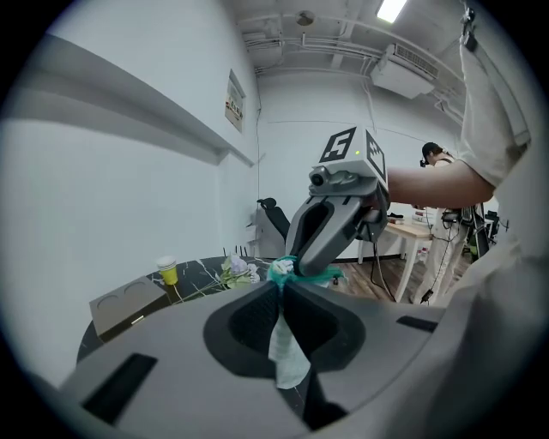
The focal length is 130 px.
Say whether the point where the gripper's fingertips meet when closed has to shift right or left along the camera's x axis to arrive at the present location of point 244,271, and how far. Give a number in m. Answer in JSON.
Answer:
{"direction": "left", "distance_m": 0.129}

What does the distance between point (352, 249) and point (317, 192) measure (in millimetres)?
2235

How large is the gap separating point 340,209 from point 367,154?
0.065 metres

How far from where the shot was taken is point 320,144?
165.3 centimetres

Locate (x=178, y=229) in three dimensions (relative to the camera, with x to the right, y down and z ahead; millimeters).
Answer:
(-587, 68, 662)

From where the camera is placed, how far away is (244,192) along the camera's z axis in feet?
4.967

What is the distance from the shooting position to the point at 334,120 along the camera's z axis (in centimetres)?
157.6

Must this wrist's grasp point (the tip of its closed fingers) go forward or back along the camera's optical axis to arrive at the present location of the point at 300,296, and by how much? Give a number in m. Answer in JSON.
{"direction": "back", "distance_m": 0.025}

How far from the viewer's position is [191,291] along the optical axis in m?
0.376

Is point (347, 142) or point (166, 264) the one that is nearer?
point (347, 142)

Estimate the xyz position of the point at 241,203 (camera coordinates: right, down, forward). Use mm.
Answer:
(-405, -161, 1419)

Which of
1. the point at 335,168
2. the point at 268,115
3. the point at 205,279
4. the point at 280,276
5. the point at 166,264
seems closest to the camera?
the point at 280,276

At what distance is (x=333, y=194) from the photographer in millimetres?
156

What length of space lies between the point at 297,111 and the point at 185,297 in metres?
2.318

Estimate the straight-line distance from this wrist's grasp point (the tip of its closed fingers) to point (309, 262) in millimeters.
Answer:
26

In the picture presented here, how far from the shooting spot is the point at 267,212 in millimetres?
1422

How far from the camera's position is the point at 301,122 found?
1623 mm

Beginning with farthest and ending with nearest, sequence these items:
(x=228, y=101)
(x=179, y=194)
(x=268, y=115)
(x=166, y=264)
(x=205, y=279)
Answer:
(x=268, y=115) > (x=228, y=101) > (x=179, y=194) > (x=205, y=279) > (x=166, y=264)

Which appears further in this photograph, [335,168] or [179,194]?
[179,194]

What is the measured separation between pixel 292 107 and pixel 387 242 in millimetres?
2685

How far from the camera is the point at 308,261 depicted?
0.118m

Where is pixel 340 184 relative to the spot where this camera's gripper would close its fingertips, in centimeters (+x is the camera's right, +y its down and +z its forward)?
(6.7, -9.3, 3.2)

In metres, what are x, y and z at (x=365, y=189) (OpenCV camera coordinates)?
(0.093, -0.031, 0.120)

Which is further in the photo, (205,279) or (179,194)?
(179,194)

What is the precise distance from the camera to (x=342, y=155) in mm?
133

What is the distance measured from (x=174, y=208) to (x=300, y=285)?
2.667 ft

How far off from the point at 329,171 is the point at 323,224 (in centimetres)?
7.3
